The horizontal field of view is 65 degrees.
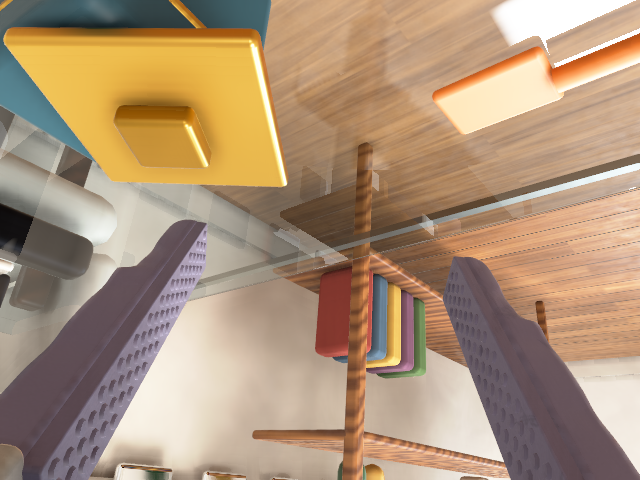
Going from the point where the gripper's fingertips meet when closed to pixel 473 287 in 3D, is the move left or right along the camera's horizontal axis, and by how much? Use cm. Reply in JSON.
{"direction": "right", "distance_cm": 4.2}

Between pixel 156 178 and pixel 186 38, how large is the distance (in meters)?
0.088

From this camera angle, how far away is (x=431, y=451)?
1.442 m

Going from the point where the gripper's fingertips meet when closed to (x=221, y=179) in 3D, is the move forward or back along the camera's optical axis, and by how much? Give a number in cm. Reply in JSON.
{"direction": "forward", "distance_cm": 6.1}

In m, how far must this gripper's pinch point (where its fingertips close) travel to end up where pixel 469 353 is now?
0.054

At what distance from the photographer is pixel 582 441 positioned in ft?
0.297

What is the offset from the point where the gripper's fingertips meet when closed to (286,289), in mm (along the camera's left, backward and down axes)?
(147, -2002, 206)

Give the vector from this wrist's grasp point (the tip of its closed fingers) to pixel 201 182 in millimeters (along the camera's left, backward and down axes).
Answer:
(57, -65, -34)

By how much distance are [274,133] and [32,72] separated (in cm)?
8.7

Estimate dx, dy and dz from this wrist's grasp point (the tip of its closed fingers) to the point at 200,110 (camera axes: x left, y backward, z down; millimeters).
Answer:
(47, -19, -55)

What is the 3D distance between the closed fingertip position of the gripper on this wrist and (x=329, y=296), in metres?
1.354

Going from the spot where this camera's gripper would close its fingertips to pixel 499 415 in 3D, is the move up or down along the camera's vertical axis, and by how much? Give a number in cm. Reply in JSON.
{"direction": "down", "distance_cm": 3.2}

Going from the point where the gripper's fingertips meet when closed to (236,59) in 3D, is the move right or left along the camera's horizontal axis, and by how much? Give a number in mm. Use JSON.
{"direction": "left", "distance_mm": 30}

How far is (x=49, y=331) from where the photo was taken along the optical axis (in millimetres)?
872

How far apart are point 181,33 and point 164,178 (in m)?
0.086

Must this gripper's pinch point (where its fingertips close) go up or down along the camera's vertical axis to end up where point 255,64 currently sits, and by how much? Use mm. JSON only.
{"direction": "up", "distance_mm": 65}

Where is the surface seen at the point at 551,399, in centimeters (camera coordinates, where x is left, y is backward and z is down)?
(-4.6, -10.1, 3.2)

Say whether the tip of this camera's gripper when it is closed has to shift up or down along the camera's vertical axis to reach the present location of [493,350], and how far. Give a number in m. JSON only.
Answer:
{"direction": "down", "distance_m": 0.019}

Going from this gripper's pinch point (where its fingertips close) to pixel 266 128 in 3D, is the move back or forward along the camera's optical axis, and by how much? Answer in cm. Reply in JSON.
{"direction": "forward", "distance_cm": 2.6}

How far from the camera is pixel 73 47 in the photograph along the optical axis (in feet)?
0.538
